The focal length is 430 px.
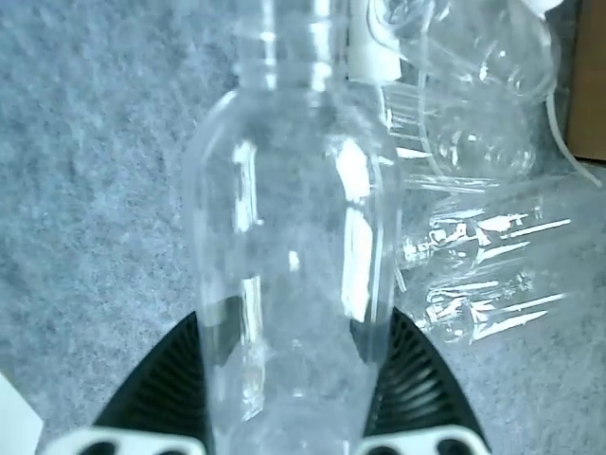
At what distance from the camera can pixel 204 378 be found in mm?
96

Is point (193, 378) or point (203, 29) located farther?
point (203, 29)

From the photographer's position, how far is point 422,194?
22.7 cm

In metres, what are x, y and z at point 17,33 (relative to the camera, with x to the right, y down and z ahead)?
(-0.104, -0.068, 0.149)

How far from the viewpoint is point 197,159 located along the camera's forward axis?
16.6 centimetres

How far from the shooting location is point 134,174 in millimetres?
175

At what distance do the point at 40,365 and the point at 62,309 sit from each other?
0.03 meters

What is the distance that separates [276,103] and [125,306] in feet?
0.36

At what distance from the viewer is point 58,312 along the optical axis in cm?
17.7

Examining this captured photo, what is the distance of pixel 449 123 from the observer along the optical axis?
0.22 m

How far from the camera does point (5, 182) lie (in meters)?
0.16

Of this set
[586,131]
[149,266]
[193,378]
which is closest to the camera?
[193,378]

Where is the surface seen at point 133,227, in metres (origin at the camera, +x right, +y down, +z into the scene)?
(-0.076, 0.000, 0.179)

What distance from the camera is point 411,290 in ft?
0.79

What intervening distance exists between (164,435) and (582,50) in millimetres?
264

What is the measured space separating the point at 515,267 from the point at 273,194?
178mm

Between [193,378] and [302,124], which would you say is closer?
[193,378]

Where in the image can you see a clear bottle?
[294,238]
